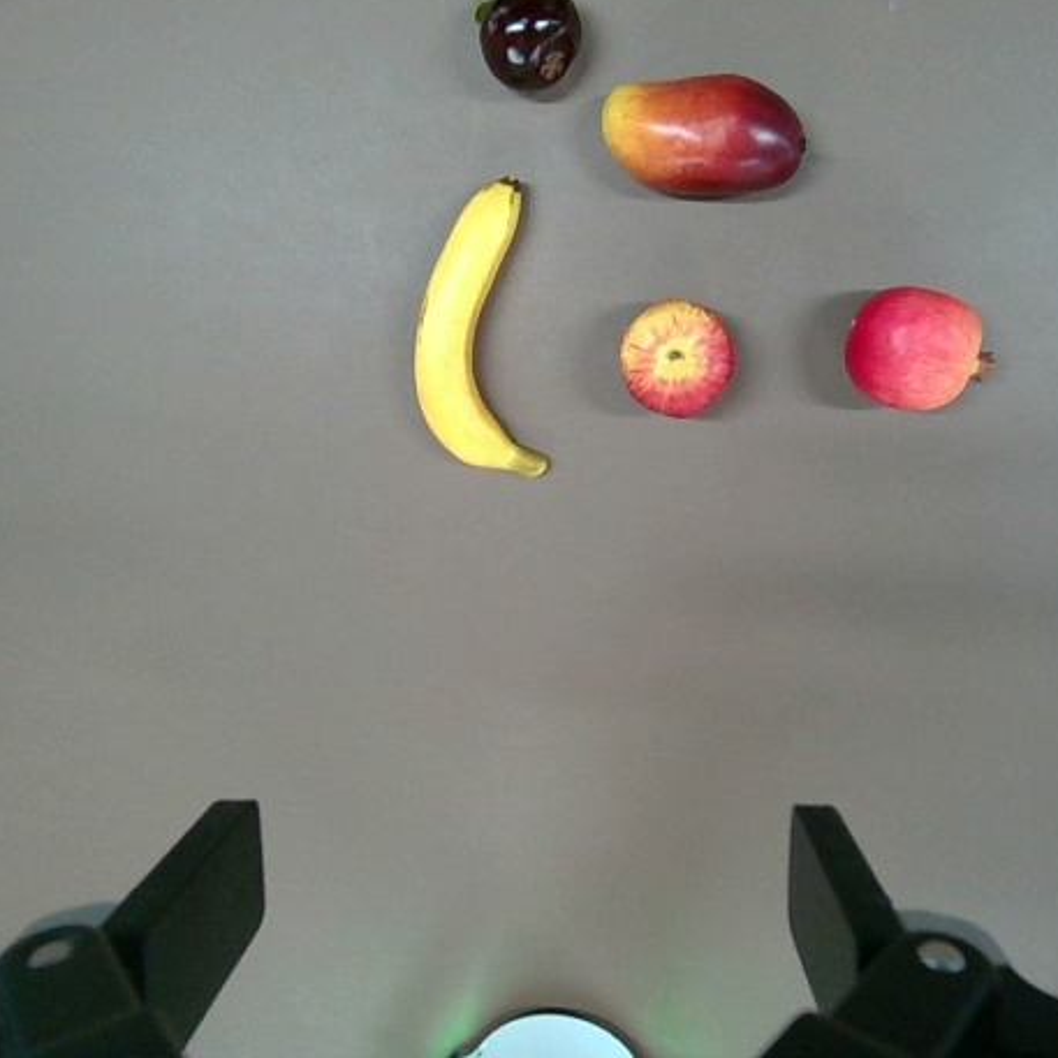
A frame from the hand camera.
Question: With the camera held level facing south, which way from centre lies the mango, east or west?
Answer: west

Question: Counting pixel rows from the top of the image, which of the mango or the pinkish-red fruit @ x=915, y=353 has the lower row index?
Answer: the mango

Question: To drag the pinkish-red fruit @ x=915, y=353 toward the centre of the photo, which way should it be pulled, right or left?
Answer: left

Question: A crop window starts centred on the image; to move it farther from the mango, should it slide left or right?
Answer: left

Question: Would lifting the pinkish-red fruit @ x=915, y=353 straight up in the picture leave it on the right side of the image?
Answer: yes

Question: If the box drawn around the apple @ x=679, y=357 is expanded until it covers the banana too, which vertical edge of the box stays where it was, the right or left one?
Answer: right

